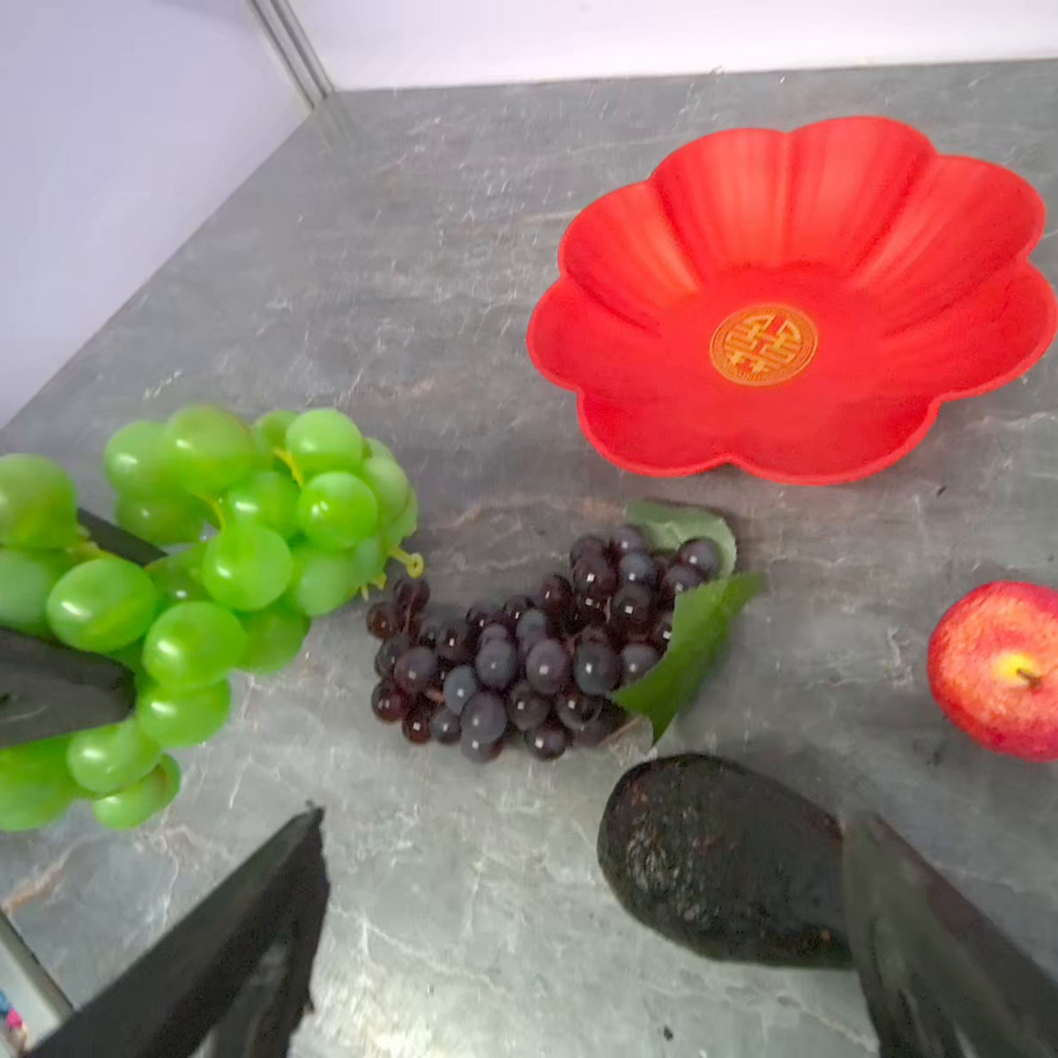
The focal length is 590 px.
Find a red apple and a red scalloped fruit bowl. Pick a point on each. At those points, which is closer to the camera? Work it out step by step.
Red apple: at (1028, 663), depth ≈ 19.1 cm
Red scalloped fruit bowl: at (805, 288), depth ≈ 35.8 cm
Depths: 19.1 < 35.8
Closer: red apple
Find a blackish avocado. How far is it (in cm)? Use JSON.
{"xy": [717, 850], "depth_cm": 18.2}
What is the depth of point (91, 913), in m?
0.284
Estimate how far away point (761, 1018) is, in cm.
20.2
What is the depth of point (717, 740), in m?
0.249
